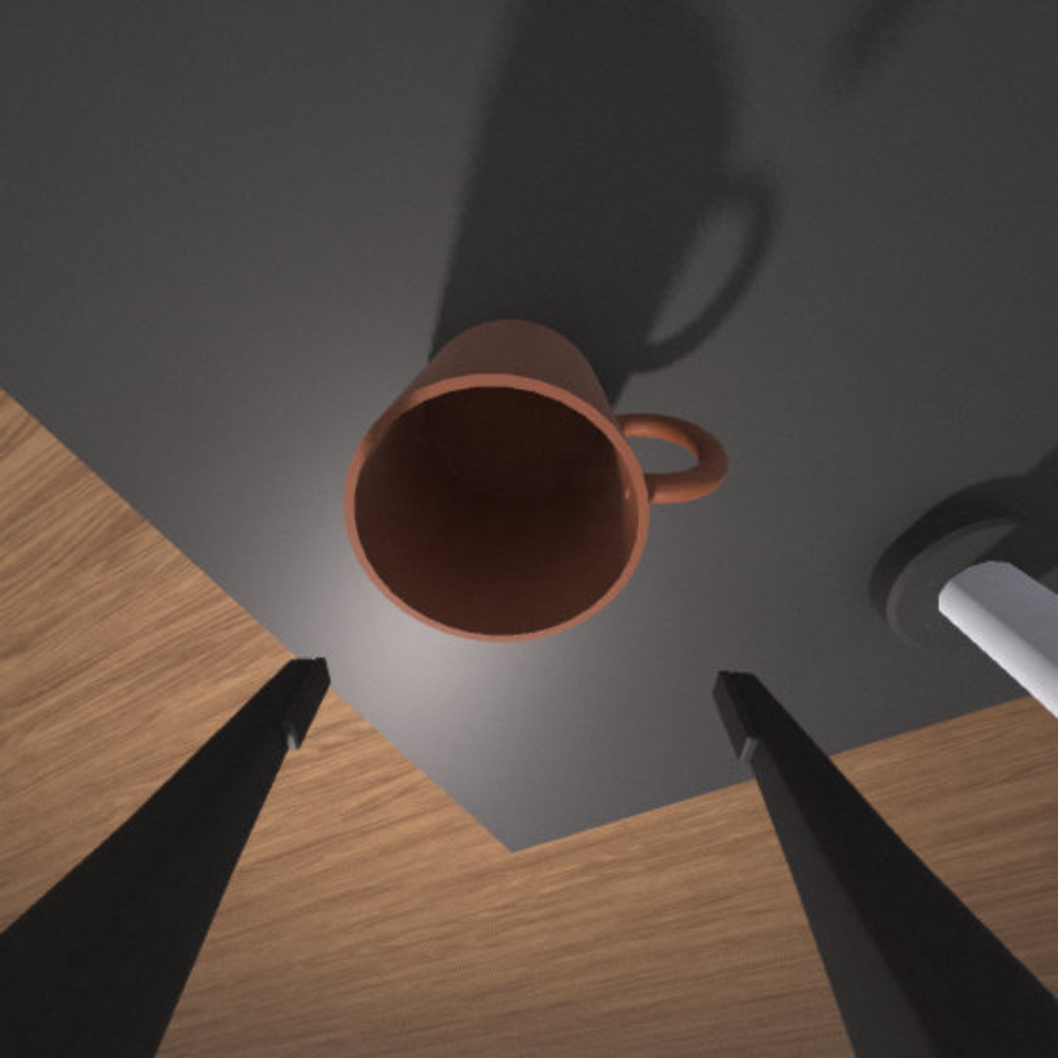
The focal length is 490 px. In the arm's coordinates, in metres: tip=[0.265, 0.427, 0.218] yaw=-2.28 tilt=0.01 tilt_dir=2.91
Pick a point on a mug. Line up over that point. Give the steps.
Mug: pixel (511, 488)
Going straight down, the gripper lands at: (528, 457)
Offset right in the picture ≈ -0.009 m
Offset up in the picture ≈ -0.017 m
Picture right, in the arm's axes = (cos(yaw), sin(yaw)) = (cos(-2.28), sin(-2.28)) = (-0.651, -0.759)
Picture up, in the arm's axes = (-sin(yaw), cos(yaw)) = (0.759, -0.651)
Move = offset right × picture right + offset up × picture up = -0.009 × (-0.651, -0.759) + (-0.017) × (0.759, -0.651) = (-0.007, 0.018) m
New position = tip + move = (0.265, 0.427) + (-0.007, 0.018) = (0.258, 0.445) m
Distance to move = √((-0.007)² + 0.018²) = 0.019 m
Lined up already (within 0.02 m)? 0.019 < 0.02, so yes
